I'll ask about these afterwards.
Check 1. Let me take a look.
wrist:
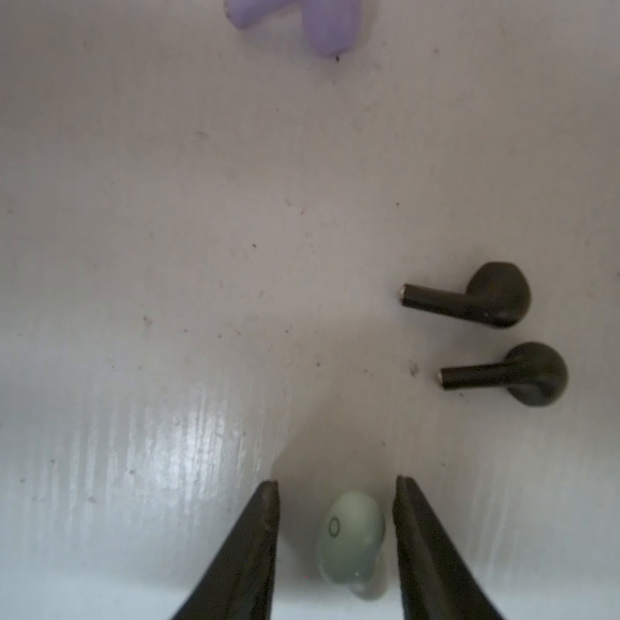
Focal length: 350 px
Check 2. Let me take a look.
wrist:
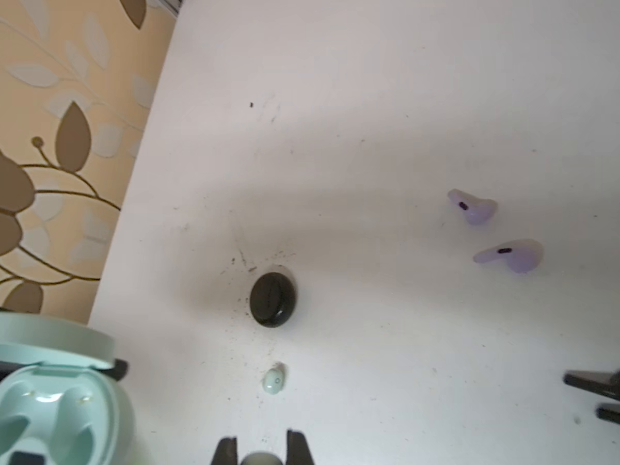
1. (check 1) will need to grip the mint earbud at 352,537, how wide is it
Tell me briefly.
The mint earbud at 352,537 measures 0.7 inches across.
